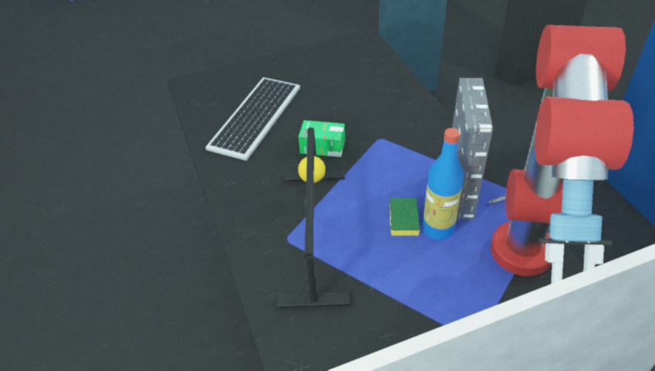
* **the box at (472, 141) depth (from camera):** 1.23 m
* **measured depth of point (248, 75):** 1.89 m
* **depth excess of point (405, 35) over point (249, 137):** 1.02 m
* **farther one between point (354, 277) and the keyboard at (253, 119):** The keyboard at (253, 119)
